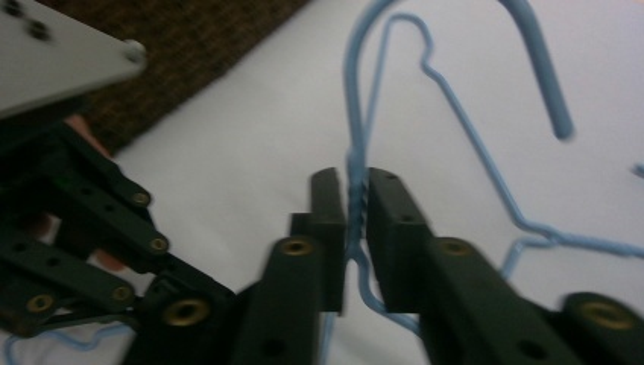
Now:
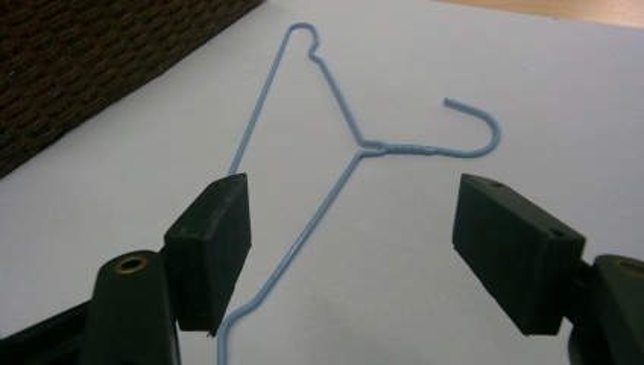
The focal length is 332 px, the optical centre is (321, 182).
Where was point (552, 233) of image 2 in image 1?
on the gripper
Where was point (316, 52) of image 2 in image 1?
[431, 63]
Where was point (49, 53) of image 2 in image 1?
hidden
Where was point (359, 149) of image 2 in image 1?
[518, 233]
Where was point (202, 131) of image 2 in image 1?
[292, 173]
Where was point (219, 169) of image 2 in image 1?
hidden
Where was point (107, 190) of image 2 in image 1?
[179, 250]
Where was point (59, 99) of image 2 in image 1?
[109, 116]
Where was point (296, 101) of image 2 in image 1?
[416, 139]
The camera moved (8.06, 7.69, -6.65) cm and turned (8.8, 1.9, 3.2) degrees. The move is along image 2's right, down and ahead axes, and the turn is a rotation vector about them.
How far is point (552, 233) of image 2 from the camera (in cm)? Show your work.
In image 1: it moves with the camera, so can't triangulate
Depth ≈ 6.8 cm
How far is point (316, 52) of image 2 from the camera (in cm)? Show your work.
In image 1: (431, 63)
Lens distortion: small
With the camera's turn undone = (431, 63) rotated by (-8.8, -1.9, -3.2) degrees = (409, 114)
Disparity in x = 409 - 316 = 93 px
Pixels from centre = 409 - 321 = 88 px
Depth = (focal length · move right - pixels from centre · move ahead) / disparity = (332 · 8.06 - 88 · (-6.65)) / 93 = (2675.92 - (-585.2)) / 93 = 3261.12 / 93 = 35.1 cm
